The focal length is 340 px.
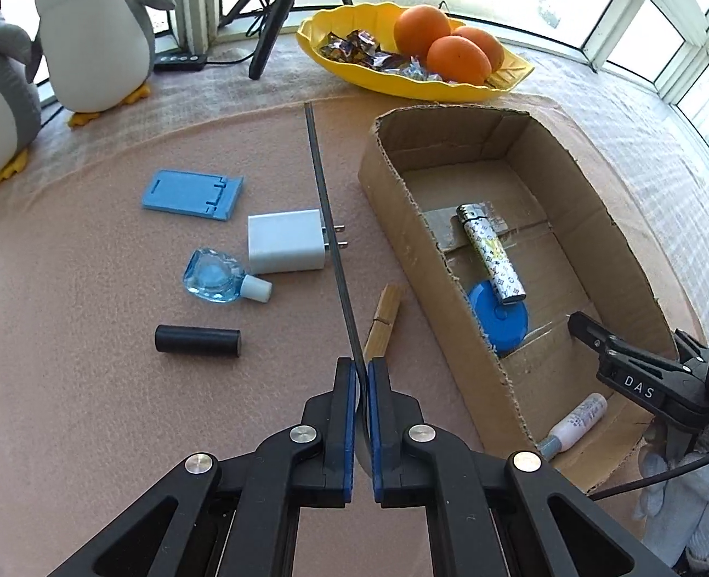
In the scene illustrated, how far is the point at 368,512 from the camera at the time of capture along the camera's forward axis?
0.527 ft

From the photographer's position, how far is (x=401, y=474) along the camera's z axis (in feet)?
0.224

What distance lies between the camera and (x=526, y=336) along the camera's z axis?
0.704ft

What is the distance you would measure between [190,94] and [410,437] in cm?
35.7

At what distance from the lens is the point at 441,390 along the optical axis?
19.6 centimetres

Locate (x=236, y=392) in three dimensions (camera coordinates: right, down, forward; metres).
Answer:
(-0.067, 0.059, 0.178)

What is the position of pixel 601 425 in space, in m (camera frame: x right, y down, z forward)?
(0.175, 0.099, 0.178)

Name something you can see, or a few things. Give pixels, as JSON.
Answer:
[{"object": "thin flat spoon", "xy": [340, 274]}]

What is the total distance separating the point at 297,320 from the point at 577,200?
240 millimetres

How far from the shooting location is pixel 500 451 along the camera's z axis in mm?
160

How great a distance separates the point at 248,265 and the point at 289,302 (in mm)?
37

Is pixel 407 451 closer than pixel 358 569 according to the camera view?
Yes

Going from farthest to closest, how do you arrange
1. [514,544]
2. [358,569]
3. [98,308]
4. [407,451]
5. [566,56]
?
[566,56], [98,308], [358,569], [407,451], [514,544]

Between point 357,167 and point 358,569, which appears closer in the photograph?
point 358,569

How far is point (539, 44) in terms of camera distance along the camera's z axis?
1.603ft

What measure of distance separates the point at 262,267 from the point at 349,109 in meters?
0.188

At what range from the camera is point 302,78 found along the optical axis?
30.5 cm

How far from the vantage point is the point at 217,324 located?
19.1 centimetres
